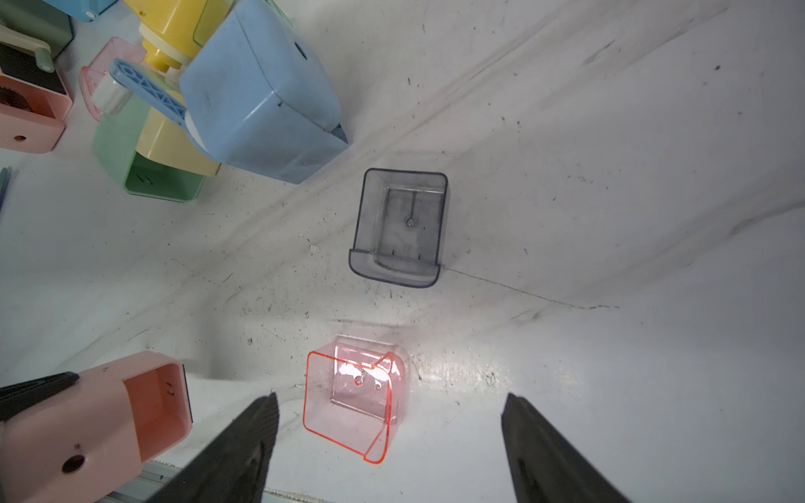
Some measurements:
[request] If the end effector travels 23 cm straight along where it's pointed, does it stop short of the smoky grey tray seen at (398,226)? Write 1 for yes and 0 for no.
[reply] 0
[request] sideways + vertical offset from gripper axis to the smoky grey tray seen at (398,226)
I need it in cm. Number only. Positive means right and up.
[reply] (0.4, 1.6)
